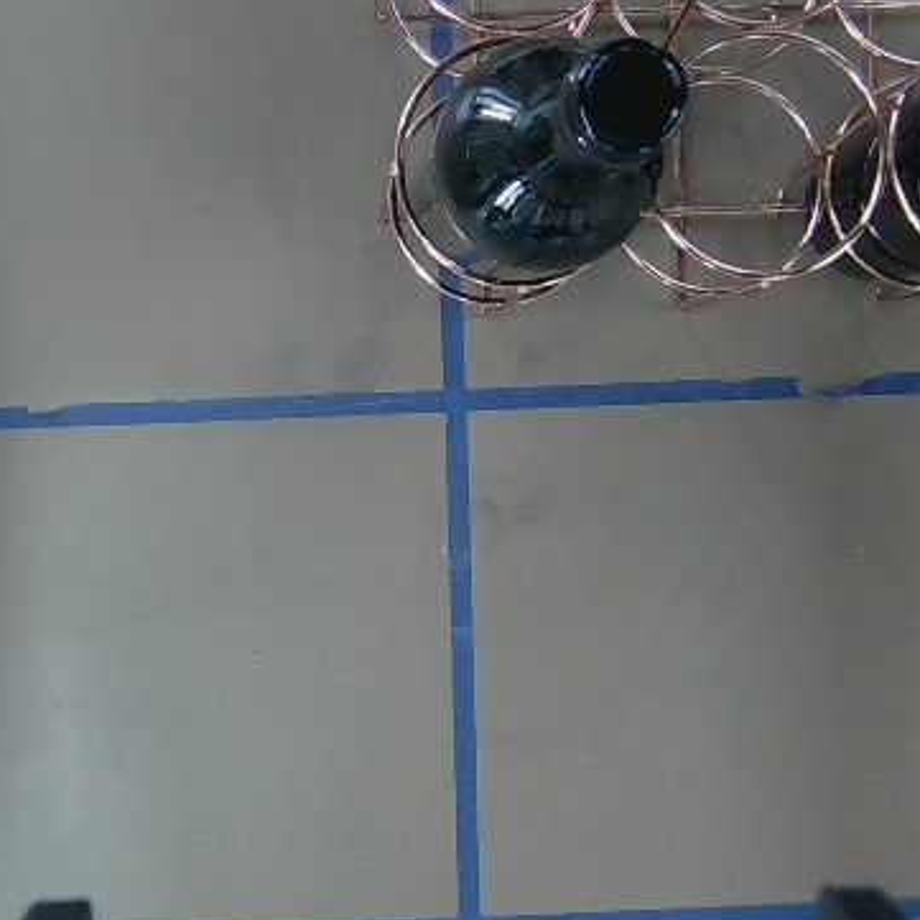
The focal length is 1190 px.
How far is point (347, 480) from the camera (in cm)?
52.6
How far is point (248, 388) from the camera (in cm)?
52.4
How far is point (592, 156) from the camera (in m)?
0.278
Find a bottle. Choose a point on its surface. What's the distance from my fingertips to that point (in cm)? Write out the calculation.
Where the fingertips would meet: at (446, 911), depth ≈ 16.0 cm
Bottle: at (561, 202), depth ≈ 34.5 cm
Ahead = object depth - fingertip depth = 34.5 - 16.0 = 18.5 cm
Right of the fingertips ≈ 4.7 cm
Down from the fingertips ≈ -14.0 cm
Straight-line distance = √(ahead² + right² + down²) = √(18.5² + 4.7² + (-14.0)²) = 23.7 cm
